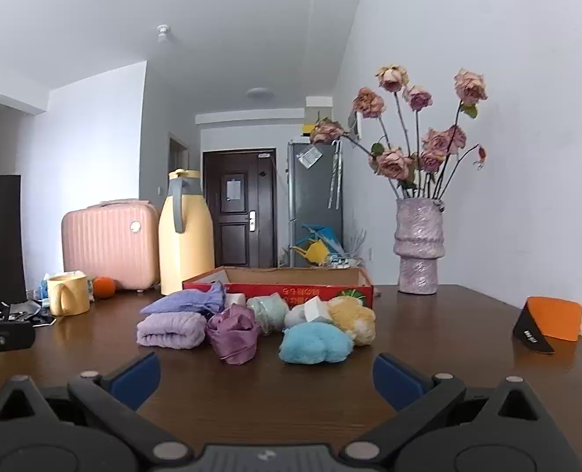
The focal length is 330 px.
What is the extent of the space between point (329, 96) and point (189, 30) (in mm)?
2041

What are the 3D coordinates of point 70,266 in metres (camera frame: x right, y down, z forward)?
(-0.612, 0.069, 0.757)

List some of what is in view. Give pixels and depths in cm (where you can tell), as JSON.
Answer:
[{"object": "orange block", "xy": [555, 323]}, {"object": "red cardboard box", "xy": [280, 284]}, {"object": "purple scrunchie", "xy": [233, 332], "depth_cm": 36.6}, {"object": "blue-violet pouch", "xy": [184, 302], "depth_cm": 45.0}, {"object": "light blue plush", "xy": [314, 343], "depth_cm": 36.3}, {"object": "yellow plush", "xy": [353, 317], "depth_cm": 41.9}]

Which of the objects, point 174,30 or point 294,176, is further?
point 294,176

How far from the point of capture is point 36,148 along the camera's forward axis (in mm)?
2800

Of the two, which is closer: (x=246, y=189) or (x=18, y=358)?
(x=18, y=358)

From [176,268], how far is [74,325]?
0.957ft

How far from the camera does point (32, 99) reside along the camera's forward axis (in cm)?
253.5

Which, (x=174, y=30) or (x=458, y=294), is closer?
(x=458, y=294)

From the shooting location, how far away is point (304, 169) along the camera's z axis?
335.4 cm

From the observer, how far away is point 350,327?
1.337 feet

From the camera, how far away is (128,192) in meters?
2.832

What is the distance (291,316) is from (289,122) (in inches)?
189.57

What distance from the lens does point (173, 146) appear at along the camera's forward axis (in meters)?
3.912

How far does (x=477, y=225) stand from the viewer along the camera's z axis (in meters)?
0.818

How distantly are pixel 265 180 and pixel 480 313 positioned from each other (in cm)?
465.5

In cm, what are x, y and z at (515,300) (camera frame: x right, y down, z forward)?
(52.8, 13.0, 62.3)

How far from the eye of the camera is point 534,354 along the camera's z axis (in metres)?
0.343
